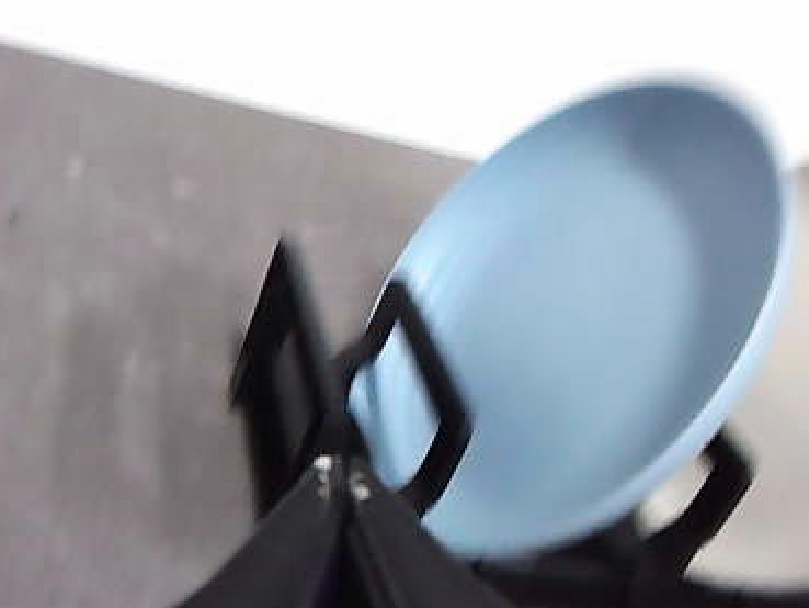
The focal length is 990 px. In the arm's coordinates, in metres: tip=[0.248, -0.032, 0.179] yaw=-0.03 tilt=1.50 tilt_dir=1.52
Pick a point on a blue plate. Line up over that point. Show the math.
Blue plate: pixel (595, 277)
Spot straight below the gripper: below the picture
Gap right in the picture ≈ 0.123 m
Gap up in the picture ≈ 0.259 m
Picture right, in the arm's axes = (cos(yaw), sin(yaw)) = (cos(-0.03), sin(-0.03)) = (1.000, -0.030)
Picture up, in the arm's axes = (-sin(yaw), cos(yaw)) = (0.030, 1.000)
Move = gap right × picture right + gap up × picture up = 0.123 × (1.000, -0.030) + 0.259 × (0.030, 1.000) = (0.131, 0.255) m
Goal = tip + move = (0.248, -0.032) + (0.131, 0.255) = (0.379, 0.223) m
Distance to move = √(0.131² + 0.255²) = 0.287 m
Lined up before moving (within 0.02 m)? 0.287 ≥ 0.02, so no
